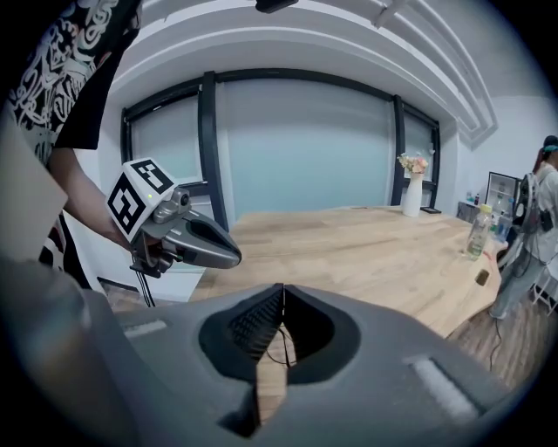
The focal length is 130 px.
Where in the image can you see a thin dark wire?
[283, 345]

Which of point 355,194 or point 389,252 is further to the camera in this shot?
point 355,194

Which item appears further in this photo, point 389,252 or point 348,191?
point 348,191

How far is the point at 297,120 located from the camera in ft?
2.943

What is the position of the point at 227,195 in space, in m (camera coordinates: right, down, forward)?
(-0.442, -0.194, 1.035)

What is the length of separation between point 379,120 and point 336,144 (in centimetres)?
60.6

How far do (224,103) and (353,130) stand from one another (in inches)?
43.40

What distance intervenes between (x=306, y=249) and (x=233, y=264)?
9.23 inches

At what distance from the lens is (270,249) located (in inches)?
14.65

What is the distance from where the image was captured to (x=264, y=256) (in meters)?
0.341

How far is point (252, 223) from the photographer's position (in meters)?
0.579

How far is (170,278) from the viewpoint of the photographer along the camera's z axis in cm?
115.2

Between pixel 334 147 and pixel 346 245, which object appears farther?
pixel 334 147

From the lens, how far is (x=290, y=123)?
0.902 meters

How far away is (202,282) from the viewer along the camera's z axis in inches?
9.61

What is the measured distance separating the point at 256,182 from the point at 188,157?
0.611 m

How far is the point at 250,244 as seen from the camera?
402mm

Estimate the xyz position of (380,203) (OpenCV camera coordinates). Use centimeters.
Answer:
(105.7, -15.8, 121.8)
